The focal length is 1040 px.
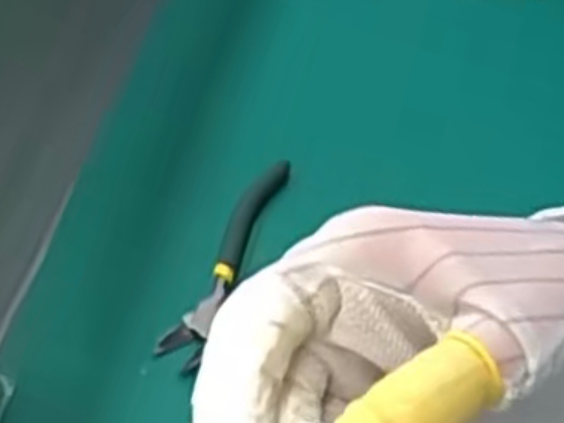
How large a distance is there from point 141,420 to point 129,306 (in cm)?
43.4

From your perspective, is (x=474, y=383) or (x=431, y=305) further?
(x=431, y=305)

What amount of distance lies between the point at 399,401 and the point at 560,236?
7.4cm

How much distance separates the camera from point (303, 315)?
24.3 centimetres

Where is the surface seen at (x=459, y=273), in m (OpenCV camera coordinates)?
(0.042, 0.015, 0.246)

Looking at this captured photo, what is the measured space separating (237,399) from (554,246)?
0.090m

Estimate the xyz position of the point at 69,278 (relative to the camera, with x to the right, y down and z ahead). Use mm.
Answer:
(-165, 51, 835)

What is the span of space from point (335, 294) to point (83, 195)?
58.7cm

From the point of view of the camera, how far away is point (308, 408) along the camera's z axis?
0.249m

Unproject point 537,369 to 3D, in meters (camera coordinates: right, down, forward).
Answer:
(0.057, 0.036, 0.232)

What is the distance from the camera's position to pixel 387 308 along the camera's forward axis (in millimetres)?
250

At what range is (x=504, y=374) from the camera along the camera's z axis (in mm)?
232

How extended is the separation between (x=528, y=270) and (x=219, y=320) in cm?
7.5

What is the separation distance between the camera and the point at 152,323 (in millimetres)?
866

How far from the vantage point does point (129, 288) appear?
2.790ft

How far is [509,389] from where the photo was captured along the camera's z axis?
0.760 ft

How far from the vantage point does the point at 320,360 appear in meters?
0.257

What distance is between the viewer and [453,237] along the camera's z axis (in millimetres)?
256

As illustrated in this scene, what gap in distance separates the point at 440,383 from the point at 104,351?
2.174 feet
